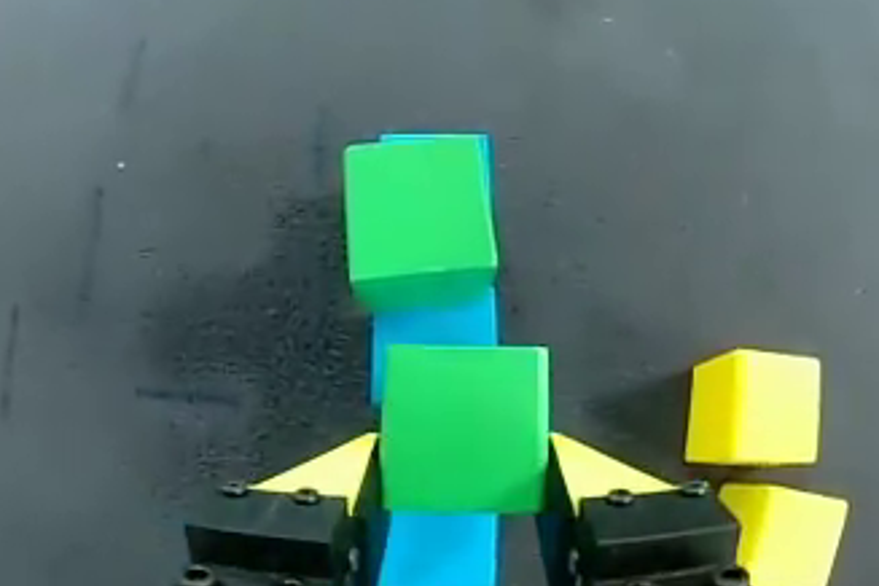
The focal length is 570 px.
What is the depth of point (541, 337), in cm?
16.8
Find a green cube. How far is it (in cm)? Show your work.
Location: (469, 426)
Edge pixels: (380, 431), (549, 431)
Size in the image = 549 - 380 = 169 px
True size ≈ 3.1 cm
Distance from the camera = focal length · true size / size in the image = 570 · 3.1 / 169 = 10.5 cm
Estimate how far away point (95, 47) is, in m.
0.205
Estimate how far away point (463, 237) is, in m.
0.115
